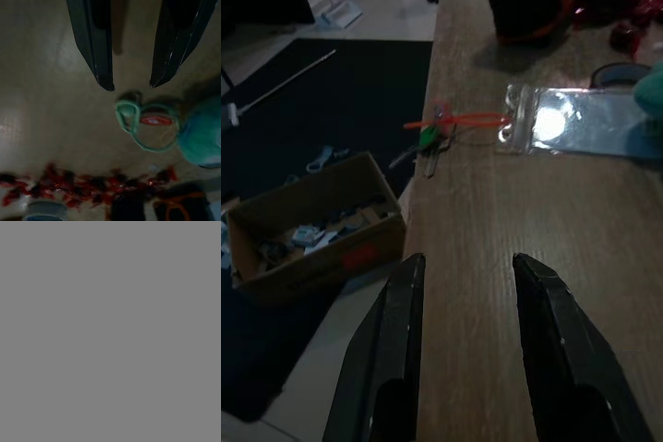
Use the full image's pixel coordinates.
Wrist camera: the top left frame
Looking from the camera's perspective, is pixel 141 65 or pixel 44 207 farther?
pixel 44 207

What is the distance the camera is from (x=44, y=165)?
0.24 m

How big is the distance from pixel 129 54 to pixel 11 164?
20.1 cm

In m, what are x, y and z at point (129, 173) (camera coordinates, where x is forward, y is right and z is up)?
(0.258, 0.026, -0.087)

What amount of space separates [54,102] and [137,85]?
0.07m

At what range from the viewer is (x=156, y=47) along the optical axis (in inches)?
3.75

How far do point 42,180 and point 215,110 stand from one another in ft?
0.73

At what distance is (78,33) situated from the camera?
72mm

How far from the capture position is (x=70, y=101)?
0.518ft

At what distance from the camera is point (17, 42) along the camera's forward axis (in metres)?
0.12

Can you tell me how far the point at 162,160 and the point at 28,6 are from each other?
206 millimetres

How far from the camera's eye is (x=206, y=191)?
307mm

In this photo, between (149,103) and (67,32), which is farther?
(149,103)

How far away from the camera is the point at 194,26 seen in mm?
67

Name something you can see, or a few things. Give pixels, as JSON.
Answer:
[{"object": "green ring", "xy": [146, 124]}]

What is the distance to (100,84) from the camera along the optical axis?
0.10 metres

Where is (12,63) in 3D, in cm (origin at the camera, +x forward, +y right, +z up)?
(13.1, -6.7, 3.2)

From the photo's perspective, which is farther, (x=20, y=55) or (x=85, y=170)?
(x=85, y=170)
